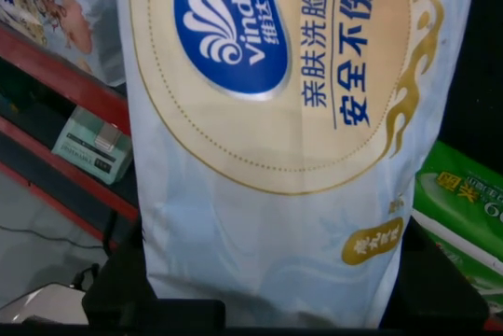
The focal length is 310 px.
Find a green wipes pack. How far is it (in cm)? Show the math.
Position in the image: (94, 146)
Endpoints: (63, 128), (128, 165)
Span in the image = √((128 - 63)² + (165 - 128)²) = 75 px
Actual span ≈ 18.2 cm
Depth = focal length · actual span / span in the image = 310 · 18.2 / 75 = 75.2 cm
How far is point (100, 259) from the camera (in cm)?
121.4
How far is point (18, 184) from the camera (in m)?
1.337
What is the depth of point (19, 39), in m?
0.409
